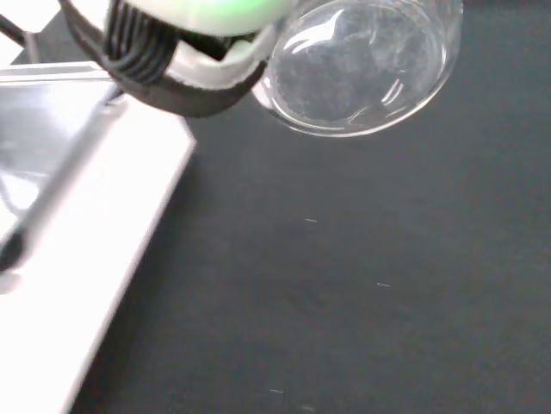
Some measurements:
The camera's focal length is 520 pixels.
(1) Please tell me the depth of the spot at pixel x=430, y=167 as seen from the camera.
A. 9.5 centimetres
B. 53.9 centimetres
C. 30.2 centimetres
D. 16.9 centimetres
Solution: C
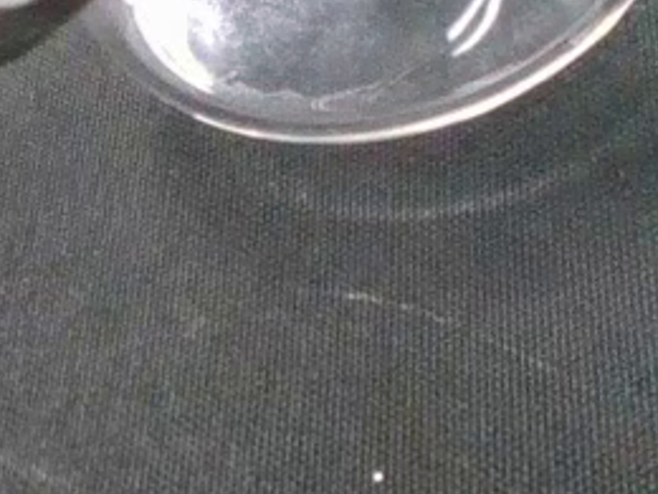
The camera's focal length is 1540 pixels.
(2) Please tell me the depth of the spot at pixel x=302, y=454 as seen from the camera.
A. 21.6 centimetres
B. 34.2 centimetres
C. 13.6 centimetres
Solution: A
